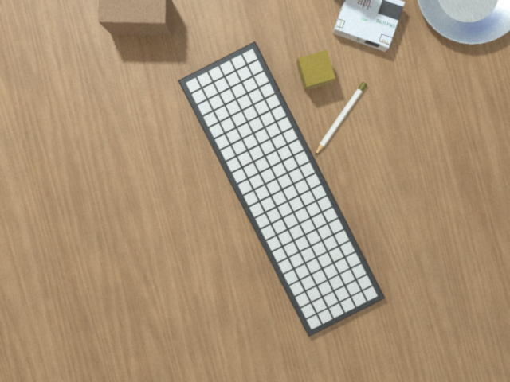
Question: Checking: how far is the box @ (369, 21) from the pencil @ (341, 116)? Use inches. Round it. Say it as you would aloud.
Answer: Six inches.

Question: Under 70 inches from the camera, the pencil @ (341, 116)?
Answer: Yep.

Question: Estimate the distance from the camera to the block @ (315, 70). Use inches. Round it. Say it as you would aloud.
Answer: Thirty-five inches.

